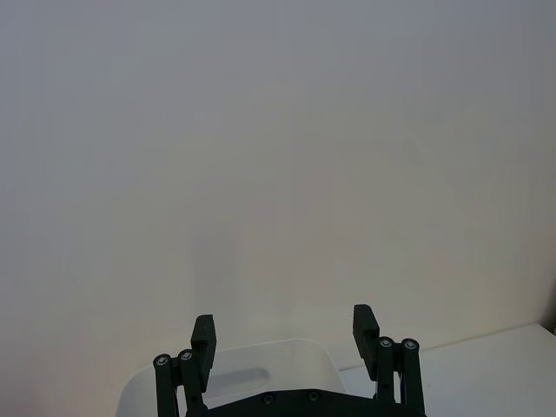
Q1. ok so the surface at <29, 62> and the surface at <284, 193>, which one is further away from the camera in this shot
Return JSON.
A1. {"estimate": "surface at <284, 193>"}

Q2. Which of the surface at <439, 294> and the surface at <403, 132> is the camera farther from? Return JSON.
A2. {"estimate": "surface at <439, 294>"}

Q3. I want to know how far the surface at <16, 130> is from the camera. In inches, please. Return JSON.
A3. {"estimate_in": 10.3}

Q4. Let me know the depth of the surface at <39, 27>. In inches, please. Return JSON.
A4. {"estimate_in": 9.4}

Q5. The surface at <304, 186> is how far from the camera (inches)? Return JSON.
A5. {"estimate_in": 13.1}

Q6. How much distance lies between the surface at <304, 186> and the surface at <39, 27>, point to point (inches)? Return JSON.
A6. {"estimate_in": 9.5}

